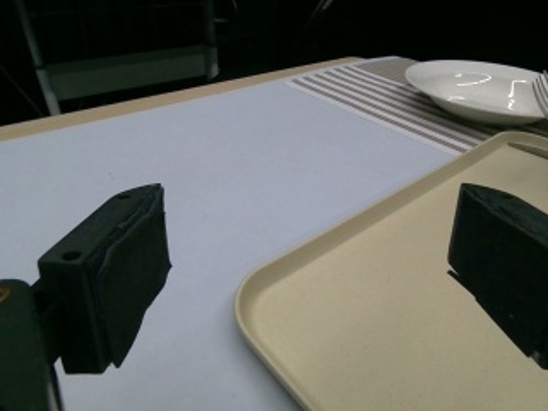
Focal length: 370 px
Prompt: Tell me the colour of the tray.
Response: The tray is beige.

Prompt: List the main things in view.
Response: Tray, plate, fork, striped placemat, table, gripper fingers

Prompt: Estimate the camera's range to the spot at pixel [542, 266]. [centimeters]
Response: 7.1cm

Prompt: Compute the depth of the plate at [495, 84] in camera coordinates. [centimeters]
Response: 50.5cm

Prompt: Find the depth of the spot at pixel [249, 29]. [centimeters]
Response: 200.4cm

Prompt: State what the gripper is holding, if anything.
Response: The gripper is open and isn't holding anything.

